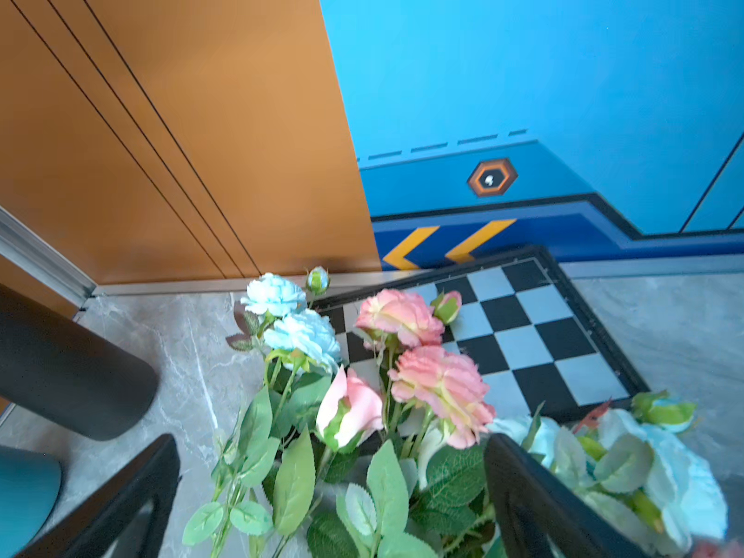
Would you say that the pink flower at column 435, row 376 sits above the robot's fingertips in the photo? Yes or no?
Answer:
Yes.
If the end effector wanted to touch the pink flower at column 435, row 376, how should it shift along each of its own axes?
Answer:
Right: 75 millimetres / down: 77 millimetres / forward: 110 millimetres.
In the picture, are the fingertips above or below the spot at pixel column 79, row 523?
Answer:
Above.
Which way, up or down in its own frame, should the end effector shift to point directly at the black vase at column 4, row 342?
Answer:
Down.
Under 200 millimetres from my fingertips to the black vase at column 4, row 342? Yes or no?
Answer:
No.
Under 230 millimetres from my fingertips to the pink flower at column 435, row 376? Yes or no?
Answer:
Yes.
